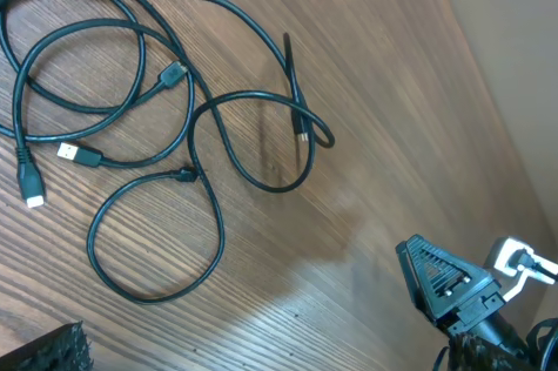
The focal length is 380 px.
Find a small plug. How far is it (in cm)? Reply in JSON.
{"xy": [29, 176], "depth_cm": 27.3}
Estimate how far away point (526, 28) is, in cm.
53.5
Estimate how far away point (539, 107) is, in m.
0.639
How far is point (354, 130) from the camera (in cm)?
47.9
